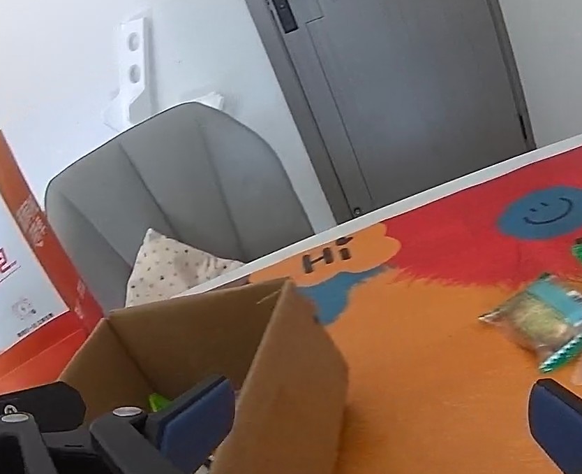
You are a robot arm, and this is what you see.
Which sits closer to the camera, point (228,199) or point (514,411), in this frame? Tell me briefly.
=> Going with point (514,411).
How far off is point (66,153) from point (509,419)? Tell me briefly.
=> Approximately 204.8 cm.
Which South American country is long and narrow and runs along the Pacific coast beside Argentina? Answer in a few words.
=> Chile
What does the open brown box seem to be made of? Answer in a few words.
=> Corrugated cardboard
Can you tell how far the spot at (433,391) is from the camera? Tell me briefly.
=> Depth: 31.1 cm.
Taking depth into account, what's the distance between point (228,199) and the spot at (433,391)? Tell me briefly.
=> Somewhere around 76.4 cm.
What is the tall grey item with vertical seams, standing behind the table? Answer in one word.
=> Chair
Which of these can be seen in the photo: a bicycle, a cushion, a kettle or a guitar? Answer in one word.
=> Cushion
